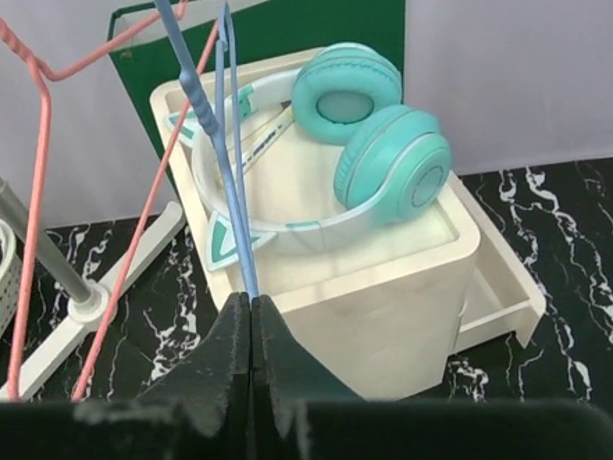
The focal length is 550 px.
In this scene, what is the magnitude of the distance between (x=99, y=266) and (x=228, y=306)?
0.661m

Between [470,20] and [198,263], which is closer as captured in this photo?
[470,20]

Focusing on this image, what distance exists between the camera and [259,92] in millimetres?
465

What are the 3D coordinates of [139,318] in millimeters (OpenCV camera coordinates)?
(-214, 114, 679)

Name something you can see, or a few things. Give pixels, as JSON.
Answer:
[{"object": "light-blue hanger", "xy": [235, 175]}, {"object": "pink-red hanger", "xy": [36, 175]}]

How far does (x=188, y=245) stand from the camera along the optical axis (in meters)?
0.738

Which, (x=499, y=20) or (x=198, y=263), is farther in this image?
(x=198, y=263)

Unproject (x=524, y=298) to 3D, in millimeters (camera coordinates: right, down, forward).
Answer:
(218, 68, 565)

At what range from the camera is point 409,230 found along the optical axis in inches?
16.18

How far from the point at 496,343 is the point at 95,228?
556 mm

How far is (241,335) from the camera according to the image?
11.0 cm

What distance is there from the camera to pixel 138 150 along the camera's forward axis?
679 millimetres

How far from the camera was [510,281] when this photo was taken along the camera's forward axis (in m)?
0.584

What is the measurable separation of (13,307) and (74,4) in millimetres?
403

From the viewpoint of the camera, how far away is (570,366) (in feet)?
1.936

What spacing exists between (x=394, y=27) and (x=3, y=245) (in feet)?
1.731

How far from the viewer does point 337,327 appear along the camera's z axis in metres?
0.399

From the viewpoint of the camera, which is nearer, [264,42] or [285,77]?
[285,77]
